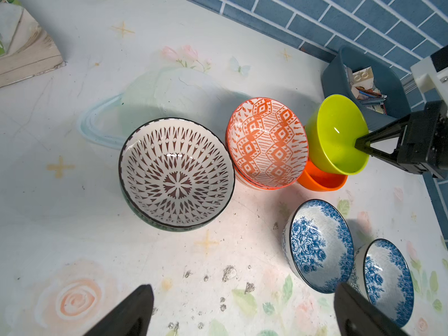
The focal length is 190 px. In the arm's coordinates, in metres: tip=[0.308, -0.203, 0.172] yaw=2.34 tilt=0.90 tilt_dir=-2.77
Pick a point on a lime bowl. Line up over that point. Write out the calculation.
Lime bowl: pixel (336, 136)
Going straight down, the gripper lands at: (185, 265)
Gap right in the picture: about 0.216 m
Gap up in the picture: about 0.182 m
Picture right, in the arm's axes = (cos(yaw), sin(yaw)) = (cos(2.34), sin(2.34)) = (-0.696, 0.718)
Picture up, in the arm's axes = (-sin(yaw), cos(yaw)) = (-0.718, -0.696)
Move = gap right * picture right + gap up * picture up = 0.216 * (-0.696, 0.718) + 0.182 * (-0.718, -0.696) = (-0.281, 0.028) m
Target = tip + move = (0.308, -0.203) + (-0.281, 0.028) = (0.027, -0.175) m
Distance to move = sqrt((-0.281)^2 + 0.028^2) = 0.282 m
Lined up to begin with (within 0.02 m)? 0.282 >= 0.02, so no
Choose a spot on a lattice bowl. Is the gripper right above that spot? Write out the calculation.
Lattice bowl: pixel (176, 172)
Going straight down, the gripper lands at: (185, 265)
Gap right in the picture: about -0.025 m
Gap up in the picture: about 0.104 m
Picture right, in the arm's axes = (cos(yaw), sin(yaw)) = (cos(2.34), sin(2.34)) = (-0.696, 0.718)
Picture up, in the arm's axes = (-sin(yaw), cos(yaw)) = (-0.718, -0.696)
Move = gap right * picture right + gap up * picture up = -0.025 * (-0.696, 0.718) + 0.104 * (-0.718, -0.696) = (-0.057, -0.090) m
Target = tip + move = (0.308, -0.203) + (-0.057, -0.090) = (0.251, -0.293) m
Distance to move = sqrt((-0.057)^2 + (-0.090)^2) = 0.107 m
Lined up (within 0.02 m)? 0.107 >= 0.02, so no
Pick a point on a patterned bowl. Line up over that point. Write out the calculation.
Patterned bowl: pixel (266, 142)
Going straight down, the gripper lands at: (185, 265)
Gap right in the picture: about 0.101 m
Gap up in the picture: about 0.165 m
Picture right, in the arm's axes = (cos(yaw), sin(yaw)) = (cos(2.34), sin(2.34)) = (-0.696, 0.718)
Picture up, in the arm's axes = (-sin(yaw), cos(yaw)) = (-0.718, -0.696)
Move = gap right * picture right + gap up * picture up = 0.101 * (-0.696, 0.718) + 0.165 * (-0.718, -0.696) = (-0.189, -0.042) m
Target = tip + move = (0.308, -0.203) + (-0.189, -0.042) = (0.119, -0.245) m
Distance to move = sqrt((-0.189)^2 + (-0.042)^2) = 0.194 m
Lined up to begin with (within 0.02 m)? 0.194 >= 0.02, so no
